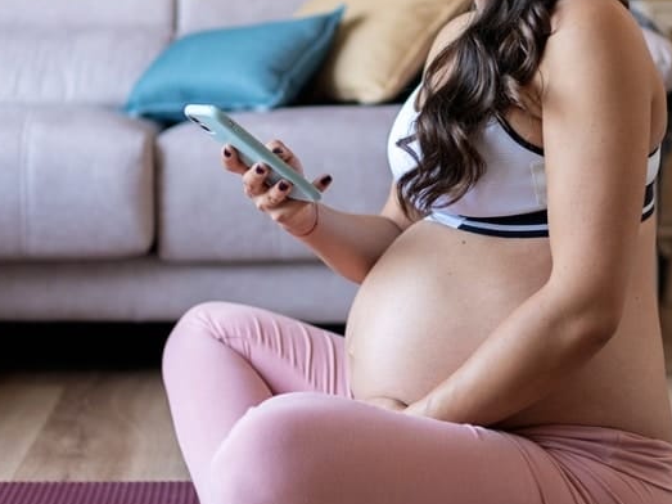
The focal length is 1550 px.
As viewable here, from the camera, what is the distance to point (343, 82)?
3.15 meters

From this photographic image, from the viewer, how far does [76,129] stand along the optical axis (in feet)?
9.22

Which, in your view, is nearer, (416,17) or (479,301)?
(479,301)

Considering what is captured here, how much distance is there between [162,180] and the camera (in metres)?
2.84

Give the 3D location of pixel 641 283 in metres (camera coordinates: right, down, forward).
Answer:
(0.30, 0.03, 1.52)

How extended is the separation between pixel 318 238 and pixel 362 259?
7 centimetres

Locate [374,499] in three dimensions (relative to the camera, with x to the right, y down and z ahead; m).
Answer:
(0.03, 0.21, 1.33)

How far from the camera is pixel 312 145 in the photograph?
285cm

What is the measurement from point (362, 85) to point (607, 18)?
5.76 feet

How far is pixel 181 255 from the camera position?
2850 mm

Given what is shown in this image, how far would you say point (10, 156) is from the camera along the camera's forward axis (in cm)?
276

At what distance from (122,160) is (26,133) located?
0.59 feet

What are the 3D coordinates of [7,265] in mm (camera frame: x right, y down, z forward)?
(-599, 24, 2865)

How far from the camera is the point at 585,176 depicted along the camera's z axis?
134 centimetres

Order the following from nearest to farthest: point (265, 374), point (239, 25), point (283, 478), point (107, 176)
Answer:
1. point (283, 478)
2. point (265, 374)
3. point (107, 176)
4. point (239, 25)

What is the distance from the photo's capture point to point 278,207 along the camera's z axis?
5.21ft

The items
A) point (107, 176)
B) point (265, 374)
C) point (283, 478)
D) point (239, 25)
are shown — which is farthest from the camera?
point (239, 25)

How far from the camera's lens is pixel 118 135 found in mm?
2802

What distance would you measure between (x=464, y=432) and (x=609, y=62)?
353mm

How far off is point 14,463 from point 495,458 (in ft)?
3.47

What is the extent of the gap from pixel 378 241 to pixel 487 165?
0.26m

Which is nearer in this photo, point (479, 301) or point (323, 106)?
point (479, 301)
